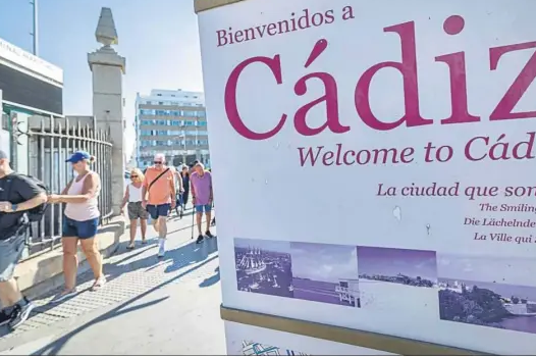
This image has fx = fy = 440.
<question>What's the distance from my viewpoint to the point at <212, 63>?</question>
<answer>The camera is 237.6 cm from the point at <212, 63>.</answer>
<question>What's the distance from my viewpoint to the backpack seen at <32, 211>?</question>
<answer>The camera is 412.3 cm from the backpack seen at <32, 211>.</answer>
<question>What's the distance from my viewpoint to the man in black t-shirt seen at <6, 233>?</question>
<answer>The camera is 393.2 cm from the man in black t-shirt seen at <6, 233>.</answer>
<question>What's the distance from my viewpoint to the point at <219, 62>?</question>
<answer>The camera is 236.0 cm from the point at <219, 62>.</answer>
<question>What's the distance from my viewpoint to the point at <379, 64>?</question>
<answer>The camera is 204.5 cm from the point at <379, 64>.</answer>
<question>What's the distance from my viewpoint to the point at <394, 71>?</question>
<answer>The camera is 202.6 cm from the point at <394, 71>.</answer>
